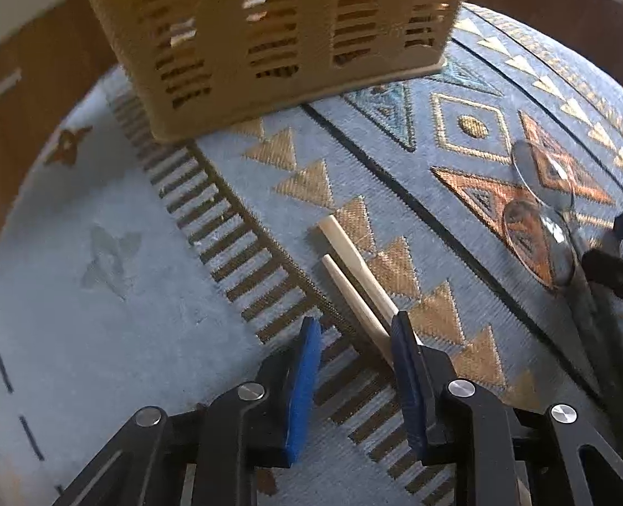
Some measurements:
Can you tell how much farther the camera is from the point at (401, 37) than from the point at (321, 453)? Round it. Spell it out.

four centimetres

What's the distance from my viewpoint to the chopsticks @ (361, 307)? Round it. Spell it out.

thirteen centimetres

depth from camera for the point at (93, 57)
Round it. Spell it out.

twenty-four centimetres

Going by depth from the camera, is the point at (491, 383) the nearer one relative to the point at (346, 37)?

yes

Measure how far the point at (491, 383) and the chopsticks @ (361, 307) are from each other. Round it. Spell it out.

six centimetres

Say the depth of the point at (429, 42). Round it. Spell it out.

sixteen centimetres

Give me the range from the camera to the point at (197, 191). Round it. Spell it out.

sixteen centimetres

